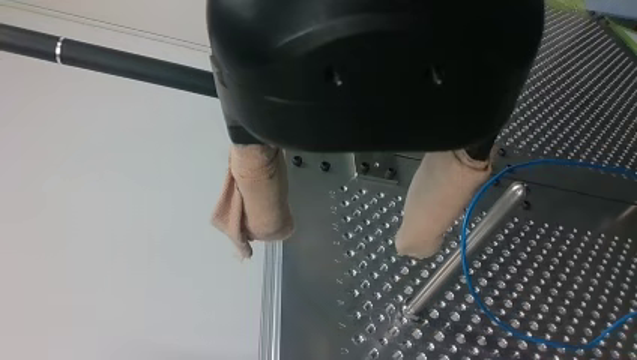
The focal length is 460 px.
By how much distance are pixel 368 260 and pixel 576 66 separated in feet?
2.359

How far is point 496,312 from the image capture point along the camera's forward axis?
40.8 centimetres

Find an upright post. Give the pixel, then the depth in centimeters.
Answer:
(442, 273), 33.4 centimeters

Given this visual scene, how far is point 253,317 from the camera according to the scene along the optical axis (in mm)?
343

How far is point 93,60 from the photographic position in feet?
1.725

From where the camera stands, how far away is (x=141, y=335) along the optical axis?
0.317m

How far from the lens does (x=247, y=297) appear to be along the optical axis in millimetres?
352

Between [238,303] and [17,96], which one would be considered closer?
[238,303]

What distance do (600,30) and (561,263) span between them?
0.865 m

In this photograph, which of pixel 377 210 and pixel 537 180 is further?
pixel 537 180

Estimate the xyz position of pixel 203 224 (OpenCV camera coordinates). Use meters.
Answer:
(-0.105, 0.026, 0.398)

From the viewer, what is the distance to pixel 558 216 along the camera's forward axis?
0.533m

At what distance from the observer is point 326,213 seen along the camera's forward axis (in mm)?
426

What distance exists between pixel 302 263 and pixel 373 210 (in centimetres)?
10.4

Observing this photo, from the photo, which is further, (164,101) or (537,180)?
(537,180)

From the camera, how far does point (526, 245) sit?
18.96 inches

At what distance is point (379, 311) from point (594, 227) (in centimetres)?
32.7

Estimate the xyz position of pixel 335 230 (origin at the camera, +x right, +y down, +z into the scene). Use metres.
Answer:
(0.011, 0.033, 0.416)
